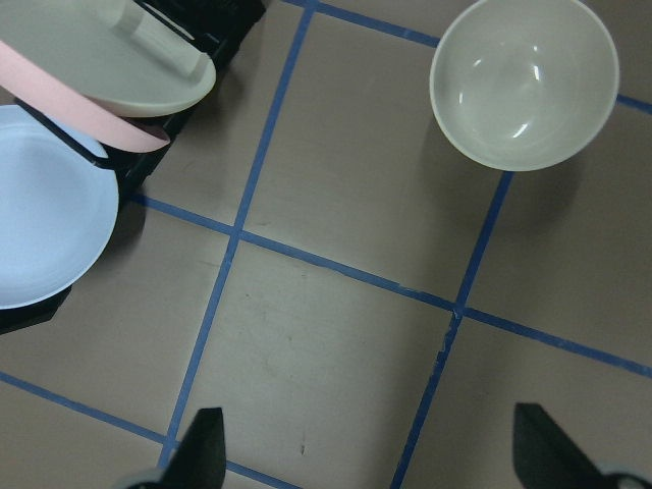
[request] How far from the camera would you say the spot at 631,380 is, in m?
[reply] 0.443 meters
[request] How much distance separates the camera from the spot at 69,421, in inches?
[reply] 21.4 inches
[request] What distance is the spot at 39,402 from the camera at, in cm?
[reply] 54.6 centimeters
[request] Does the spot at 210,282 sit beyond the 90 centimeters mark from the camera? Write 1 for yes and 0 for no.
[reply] 0
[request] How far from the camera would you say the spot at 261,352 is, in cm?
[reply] 50.0 centimeters
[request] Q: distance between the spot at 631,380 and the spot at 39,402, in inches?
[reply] 24.8 inches
